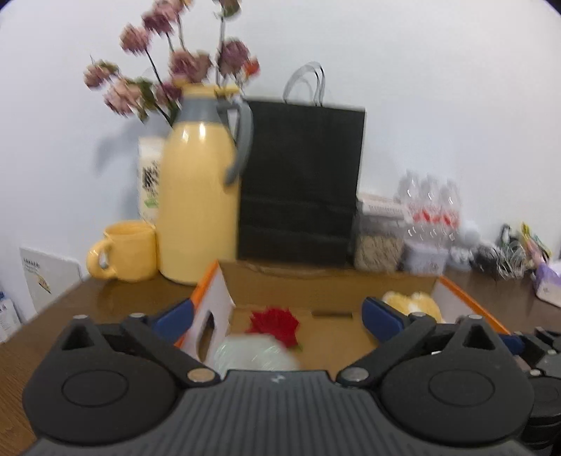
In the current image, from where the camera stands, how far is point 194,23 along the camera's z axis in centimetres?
49.7

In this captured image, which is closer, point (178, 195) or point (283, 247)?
point (178, 195)

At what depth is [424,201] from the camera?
1.894ft

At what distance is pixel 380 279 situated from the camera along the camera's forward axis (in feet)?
1.100

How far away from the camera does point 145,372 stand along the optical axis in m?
0.054

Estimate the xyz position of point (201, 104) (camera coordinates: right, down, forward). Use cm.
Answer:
(-11.8, -19.8, 35.1)

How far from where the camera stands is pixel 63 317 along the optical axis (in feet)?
0.807

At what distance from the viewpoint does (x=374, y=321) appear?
12.0cm

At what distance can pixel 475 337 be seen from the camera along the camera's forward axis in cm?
7.2

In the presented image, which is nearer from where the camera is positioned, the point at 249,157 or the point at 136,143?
the point at 249,157

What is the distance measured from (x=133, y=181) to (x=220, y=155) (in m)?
0.401

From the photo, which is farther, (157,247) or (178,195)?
(157,247)

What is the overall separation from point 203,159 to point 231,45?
22.1 cm

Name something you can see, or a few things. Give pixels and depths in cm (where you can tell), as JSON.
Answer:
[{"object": "iridescent wrapped ball", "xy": [254, 354]}, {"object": "cardboard box", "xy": [326, 284], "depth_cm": 33.6}]

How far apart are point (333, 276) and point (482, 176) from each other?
610mm

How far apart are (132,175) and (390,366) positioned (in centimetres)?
72.7

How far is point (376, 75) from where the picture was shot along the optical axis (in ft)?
1.724

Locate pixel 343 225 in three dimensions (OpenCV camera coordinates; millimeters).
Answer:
(128, -18, 511)
